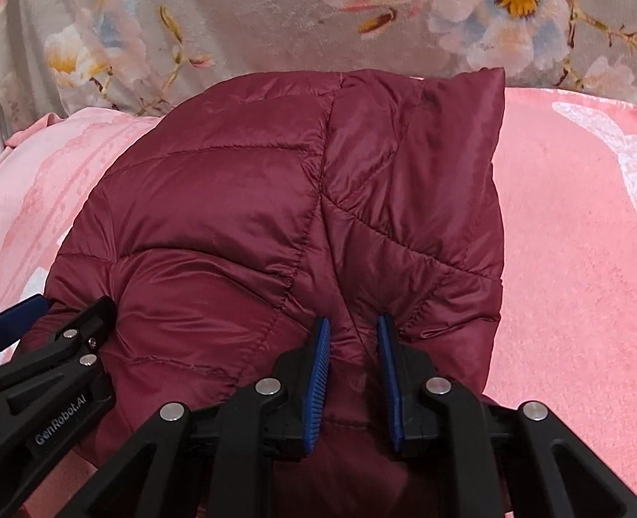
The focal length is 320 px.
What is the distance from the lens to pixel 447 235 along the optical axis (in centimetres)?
10.1

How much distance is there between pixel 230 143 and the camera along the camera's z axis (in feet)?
0.47

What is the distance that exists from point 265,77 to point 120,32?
1.291 feet

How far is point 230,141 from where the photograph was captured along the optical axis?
14.4cm

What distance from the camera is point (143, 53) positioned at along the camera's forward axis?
14.59 inches

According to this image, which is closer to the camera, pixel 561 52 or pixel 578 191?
pixel 578 191

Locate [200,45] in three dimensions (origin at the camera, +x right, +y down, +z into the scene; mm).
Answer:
(-178, -297, 361)

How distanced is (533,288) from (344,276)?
0.371 feet

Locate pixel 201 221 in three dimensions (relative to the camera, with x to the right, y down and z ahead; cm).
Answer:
(-4.9, -1.5, 12.8)

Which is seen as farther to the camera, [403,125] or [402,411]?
[403,125]

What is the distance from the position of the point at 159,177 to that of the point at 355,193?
101 millimetres

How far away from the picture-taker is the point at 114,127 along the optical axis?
407 mm

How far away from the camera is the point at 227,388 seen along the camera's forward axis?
10.2cm

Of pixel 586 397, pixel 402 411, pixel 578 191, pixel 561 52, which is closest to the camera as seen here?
pixel 402 411

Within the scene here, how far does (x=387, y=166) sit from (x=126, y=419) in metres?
0.14

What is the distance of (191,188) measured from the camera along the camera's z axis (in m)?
0.14

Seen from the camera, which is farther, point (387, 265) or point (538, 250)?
point (538, 250)

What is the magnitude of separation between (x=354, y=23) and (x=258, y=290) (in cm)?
36.6

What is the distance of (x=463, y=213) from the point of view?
0.327 ft

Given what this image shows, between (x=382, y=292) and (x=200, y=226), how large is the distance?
78 mm

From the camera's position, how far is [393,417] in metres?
0.07

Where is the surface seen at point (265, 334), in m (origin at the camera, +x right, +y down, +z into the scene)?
(-0.020, 0.028, 0.116)

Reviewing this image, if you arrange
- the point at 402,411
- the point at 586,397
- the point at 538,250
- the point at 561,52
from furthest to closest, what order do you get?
the point at 561,52 > the point at 538,250 > the point at 586,397 > the point at 402,411
